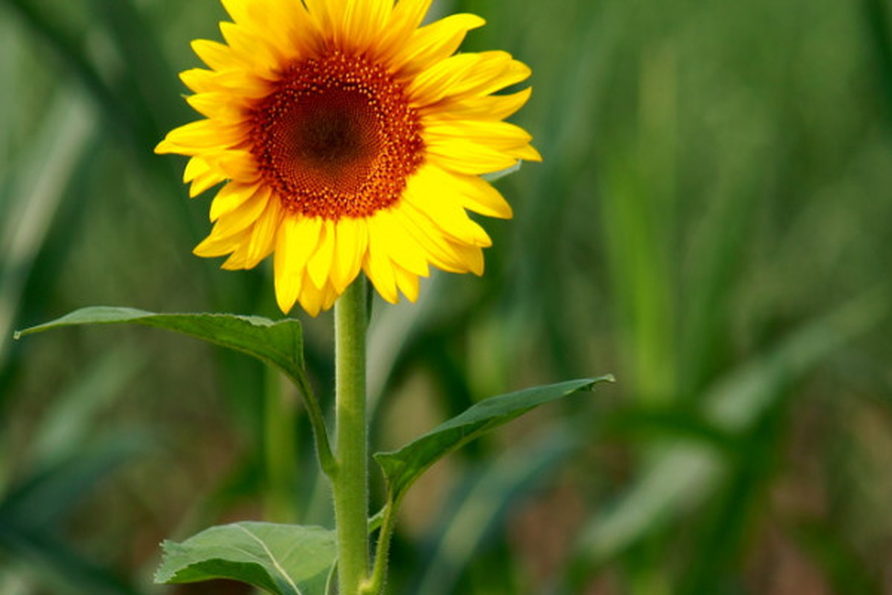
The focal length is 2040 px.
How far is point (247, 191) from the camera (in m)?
0.79
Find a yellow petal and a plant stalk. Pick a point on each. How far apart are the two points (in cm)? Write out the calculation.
Yellow petal: at (477, 133), depth ≈ 79.3 cm
Plant stalk: at (350, 439), depth ≈ 79.1 cm
Gap across the image ≈ 12.9 cm
Depth gap = 79.3 - 79.1 = 0.2 cm
Straight-line distance = sqrt(gap across the image^2 + depth gap^2) = sqrt(12.9^2 + 0.2^2) = 12.9 cm
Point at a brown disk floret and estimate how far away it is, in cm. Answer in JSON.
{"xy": [336, 137], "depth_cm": 82.3}
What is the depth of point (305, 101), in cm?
82.1
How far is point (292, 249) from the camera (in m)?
0.79
